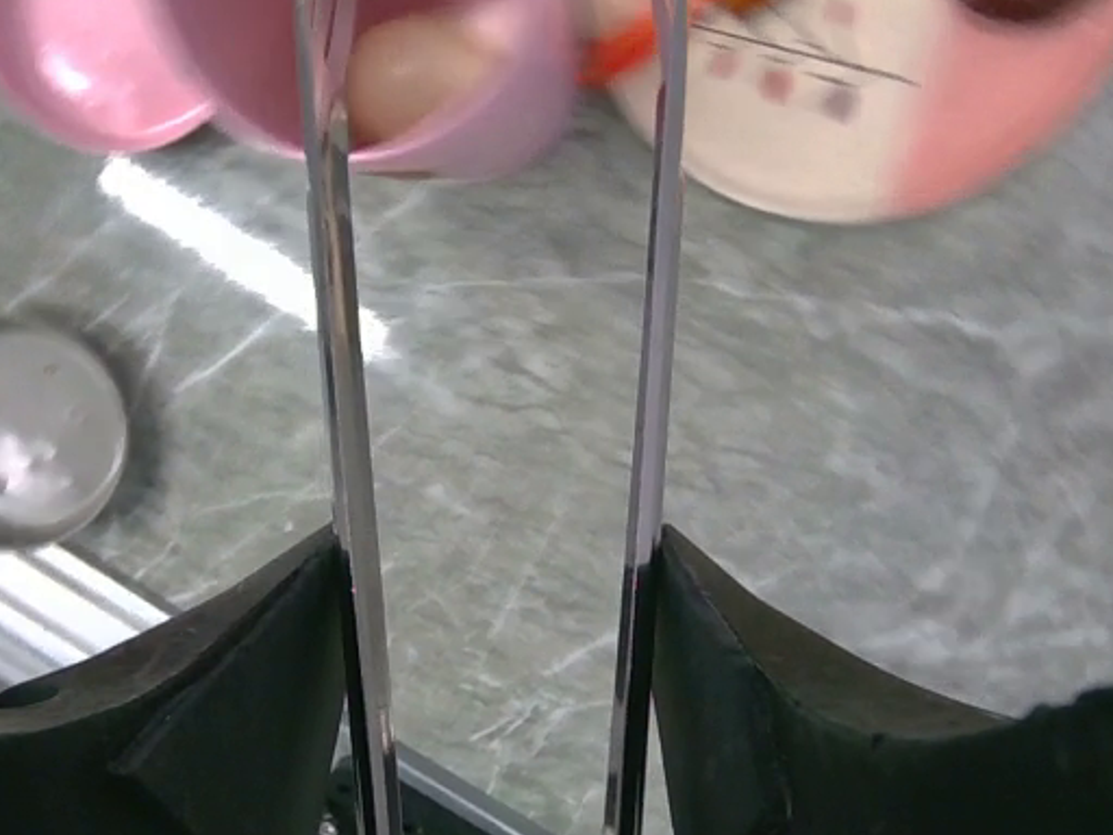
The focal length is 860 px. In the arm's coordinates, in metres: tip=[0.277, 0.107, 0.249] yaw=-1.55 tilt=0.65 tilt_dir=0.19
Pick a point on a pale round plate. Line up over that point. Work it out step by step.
Pale round plate: pixel (864, 101)
Spot straight below the gripper: (592, 347)
Offset right in the picture ≈ 0.106 m
Offset up in the picture ≈ 0.101 m
Picture right, in the arm's axes = (cos(yaw), sin(yaw)) = (cos(-1.55), sin(-1.55)) = (0.021, -1.000)
Picture up, in the arm's axes = (-sin(yaw), cos(yaw)) = (1.000, 0.021)
Move = offset right × picture right + offset up × picture up = 0.106 × (0.021, -1.000) + 0.101 × (1.000, 0.021) = (0.103, -0.104) m
Target = tip + move = (0.277, 0.107) + (0.103, -0.104) = (0.380, 0.003) m
Distance to move = √(0.103² + (-0.104)²) = 0.146 m
Lined up before moving (within 0.02 m)? 0.146 ≥ 0.02, so no
